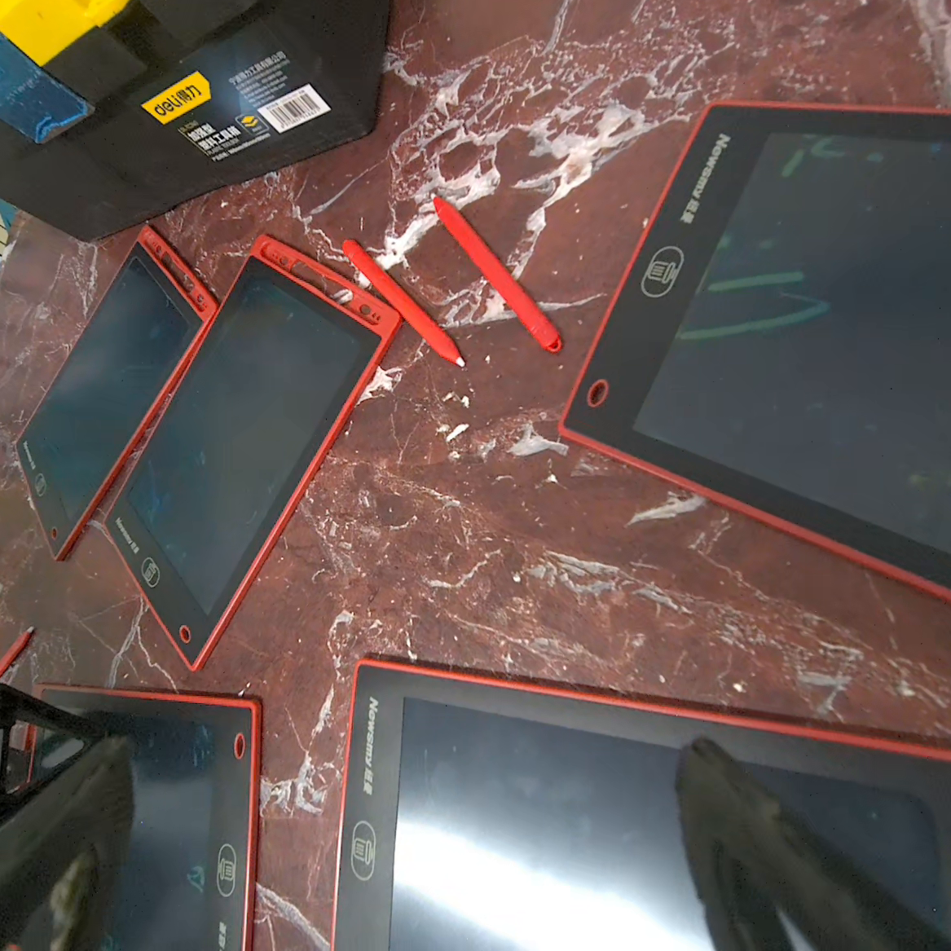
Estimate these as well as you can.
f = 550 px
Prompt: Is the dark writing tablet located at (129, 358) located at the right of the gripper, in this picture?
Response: no

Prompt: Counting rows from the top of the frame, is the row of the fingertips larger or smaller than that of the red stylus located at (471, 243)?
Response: larger

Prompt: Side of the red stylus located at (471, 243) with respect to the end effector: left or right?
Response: right

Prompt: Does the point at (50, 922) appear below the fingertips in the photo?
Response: yes

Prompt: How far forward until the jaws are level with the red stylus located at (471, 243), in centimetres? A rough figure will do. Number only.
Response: 23

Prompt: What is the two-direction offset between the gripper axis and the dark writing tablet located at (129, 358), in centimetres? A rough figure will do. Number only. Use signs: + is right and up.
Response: (-21, -4)

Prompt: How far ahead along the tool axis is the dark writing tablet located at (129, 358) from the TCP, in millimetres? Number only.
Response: 346

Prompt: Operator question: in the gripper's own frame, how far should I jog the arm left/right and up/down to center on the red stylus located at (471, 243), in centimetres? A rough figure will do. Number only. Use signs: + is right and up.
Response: (3, 5)

